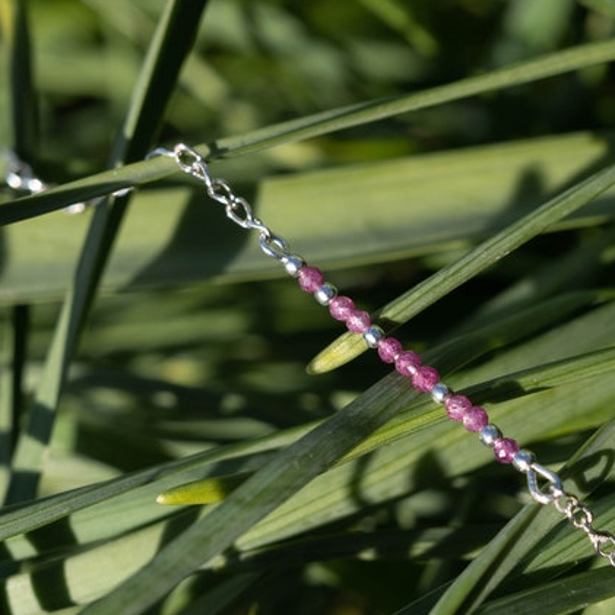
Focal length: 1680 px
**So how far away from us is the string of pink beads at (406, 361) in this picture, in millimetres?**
161 millimetres

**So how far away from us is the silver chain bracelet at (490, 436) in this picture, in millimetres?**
166 millimetres

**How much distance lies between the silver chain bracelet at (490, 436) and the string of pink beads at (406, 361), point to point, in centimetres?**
1.2 centimetres

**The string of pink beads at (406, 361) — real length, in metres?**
0.032 metres

